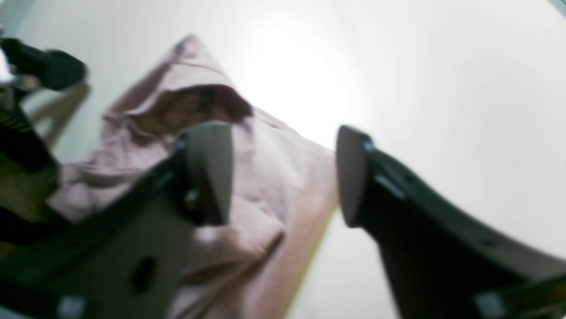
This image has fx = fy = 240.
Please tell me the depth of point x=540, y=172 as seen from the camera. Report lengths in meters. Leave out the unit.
0.270
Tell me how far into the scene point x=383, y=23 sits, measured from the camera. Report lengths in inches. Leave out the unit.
12.0
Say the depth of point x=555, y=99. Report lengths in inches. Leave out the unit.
11.5
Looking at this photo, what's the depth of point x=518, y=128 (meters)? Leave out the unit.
0.281
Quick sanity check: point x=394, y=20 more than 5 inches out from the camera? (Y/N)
Y.
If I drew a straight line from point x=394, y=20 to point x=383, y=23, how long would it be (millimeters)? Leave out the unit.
17
